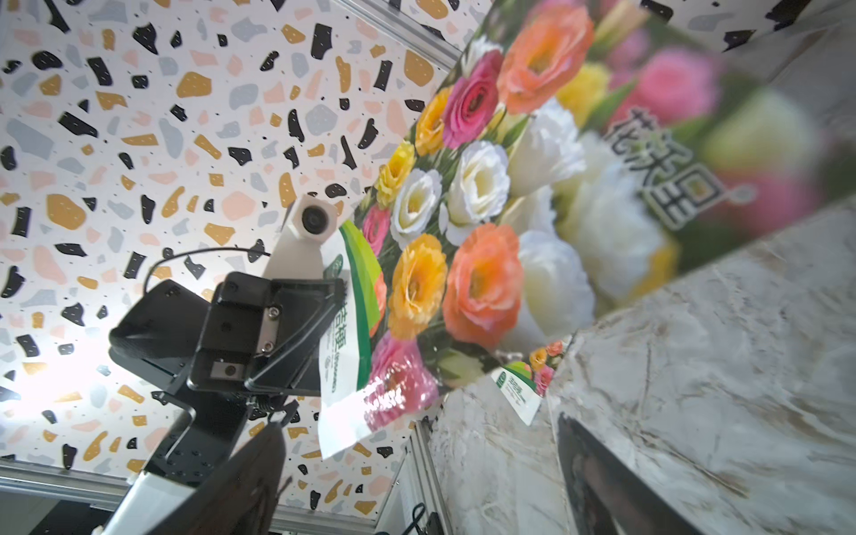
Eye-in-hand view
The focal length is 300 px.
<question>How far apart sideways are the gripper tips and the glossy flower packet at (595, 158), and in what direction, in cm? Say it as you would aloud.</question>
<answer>Right by four centimetres.</answer>
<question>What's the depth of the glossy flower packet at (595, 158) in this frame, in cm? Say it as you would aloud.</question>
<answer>Seven centimetres.</answer>
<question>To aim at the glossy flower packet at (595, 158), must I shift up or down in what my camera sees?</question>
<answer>Up.</answer>
